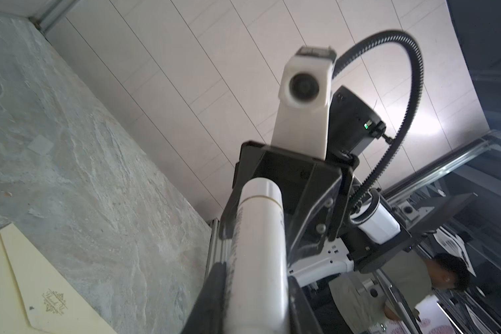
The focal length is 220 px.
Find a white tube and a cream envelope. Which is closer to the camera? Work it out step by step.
White tube: at (256, 298), depth ≈ 7.3 cm
Cream envelope: at (4, 293), depth ≈ 25.3 cm
Depths: 7.3 < 25.3
Answer: white tube
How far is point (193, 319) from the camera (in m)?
0.064
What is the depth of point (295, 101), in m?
0.175
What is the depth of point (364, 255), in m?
0.443
